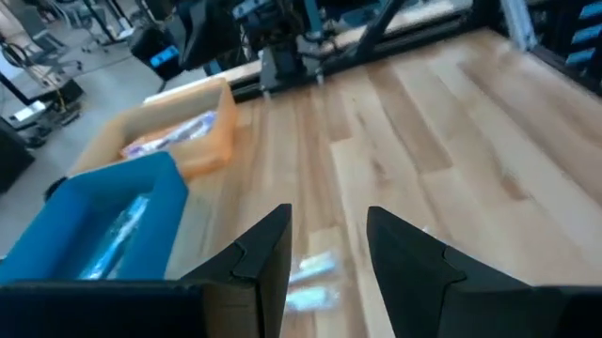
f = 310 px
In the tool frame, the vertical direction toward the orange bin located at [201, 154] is down.
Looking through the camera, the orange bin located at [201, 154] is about 18.2 in away.
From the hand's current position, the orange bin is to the left.
